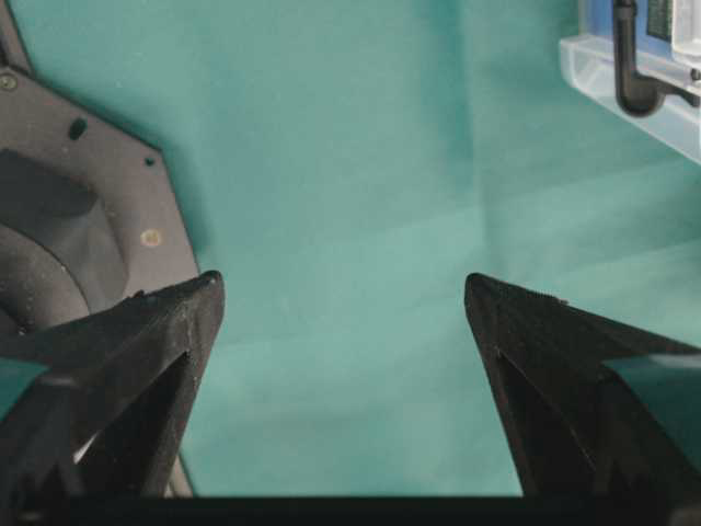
Pixel x=526, y=307: less than 7 cm from camera? Answer yes or no.
No.
camera to pixel x=537, y=449 distance pls
[cm] Tell me briefly.
Roughly 12.8 cm from the viewpoint.
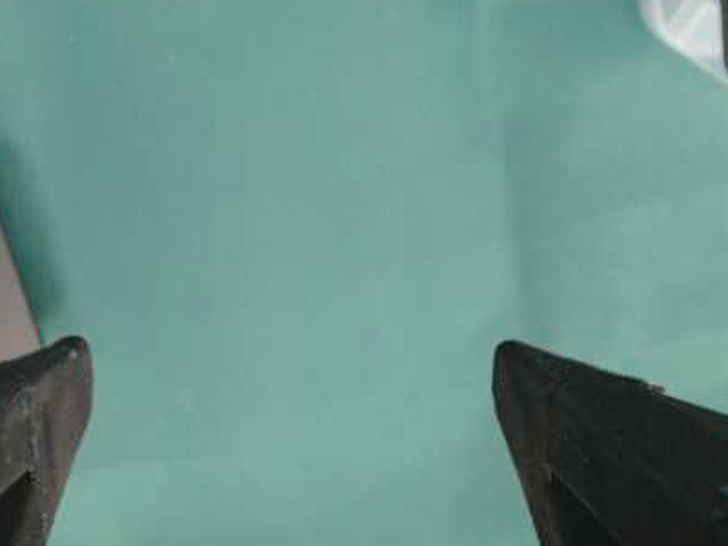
Pixel x=559, y=222: less than 30 cm from camera? Answer yes or no.
No.
camera to pixel x=406, y=361 distance pls
[cm] Tell me briefly.
Roughly 46.8 cm from the viewpoint.
